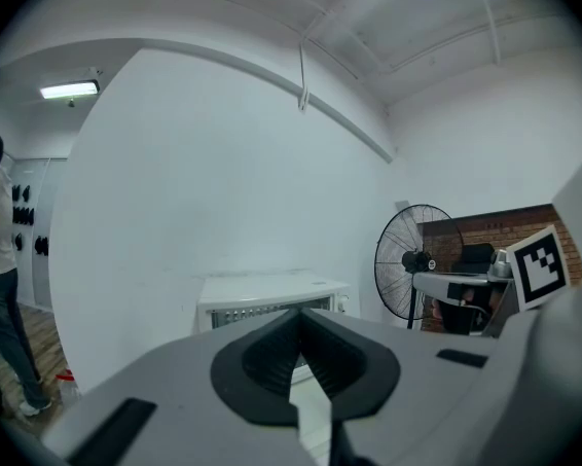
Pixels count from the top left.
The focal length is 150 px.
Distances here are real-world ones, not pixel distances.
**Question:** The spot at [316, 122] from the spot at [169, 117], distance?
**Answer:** 82.1 centimetres

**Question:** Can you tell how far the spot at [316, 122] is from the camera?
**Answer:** 86.8 centimetres

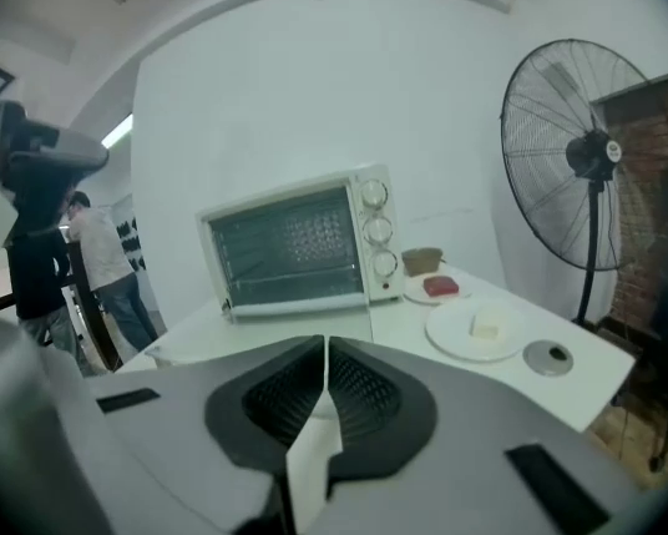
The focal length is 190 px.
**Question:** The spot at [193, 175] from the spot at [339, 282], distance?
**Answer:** 68.3 centimetres

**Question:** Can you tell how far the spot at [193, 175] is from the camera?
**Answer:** 56.2 centimetres

